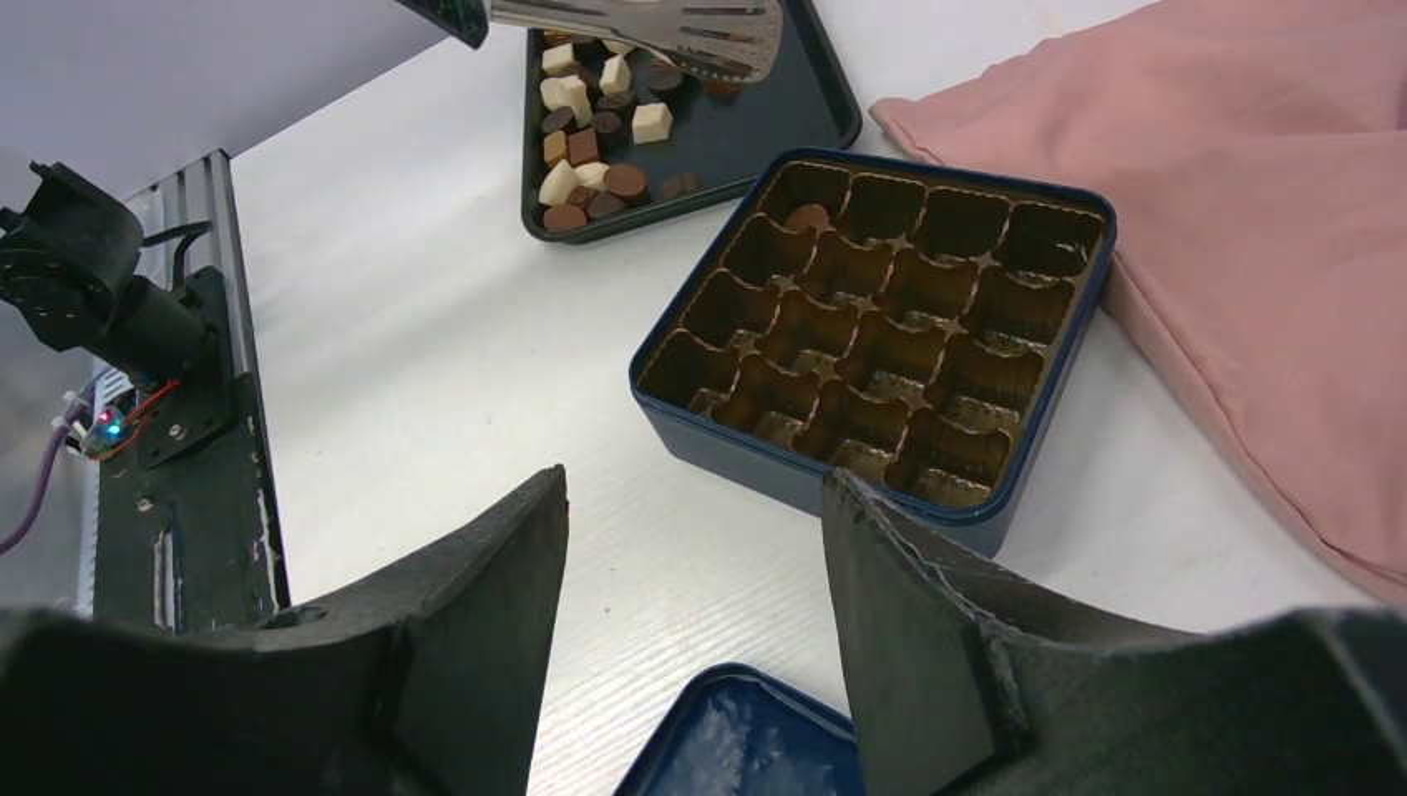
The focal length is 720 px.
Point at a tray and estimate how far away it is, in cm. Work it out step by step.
Position in the image: (861, 344)
Opposite edges: (705, 255), (1058, 395)
Span in the image = √((1058 − 705)² + (395 − 255)²) = 380 px
Physical span ≈ 18.8 cm
Depth = focal length × physical span / span in the image = 720 × 18.8 / 380 = 35.6 cm
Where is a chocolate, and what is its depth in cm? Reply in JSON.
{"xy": [564, 216], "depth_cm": 49.5}
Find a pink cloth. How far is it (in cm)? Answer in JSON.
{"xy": [1213, 108], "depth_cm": 37.2}
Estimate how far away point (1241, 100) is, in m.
0.365
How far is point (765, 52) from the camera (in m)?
0.374
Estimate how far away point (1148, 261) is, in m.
0.353
